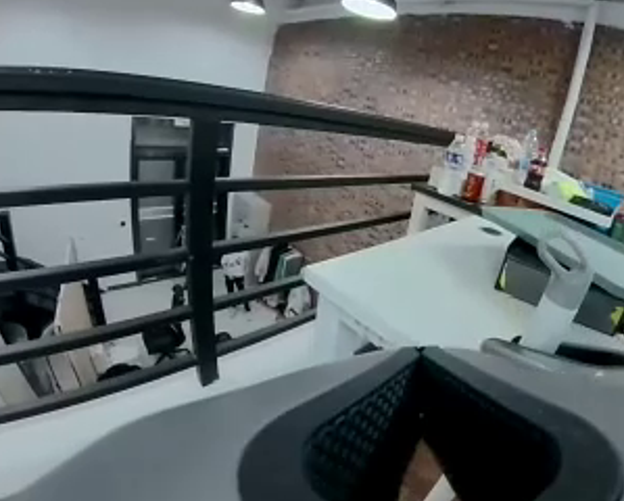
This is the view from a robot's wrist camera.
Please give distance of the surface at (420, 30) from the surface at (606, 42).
2.22 metres
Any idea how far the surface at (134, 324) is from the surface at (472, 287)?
0.80 metres
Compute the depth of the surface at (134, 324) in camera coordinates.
0.81 metres
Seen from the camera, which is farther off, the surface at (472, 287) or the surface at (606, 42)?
the surface at (606, 42)
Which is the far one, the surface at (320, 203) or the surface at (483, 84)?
the surface at (320, 203)
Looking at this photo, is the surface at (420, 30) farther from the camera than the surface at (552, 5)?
yes
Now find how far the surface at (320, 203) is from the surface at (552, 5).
4.09 metres
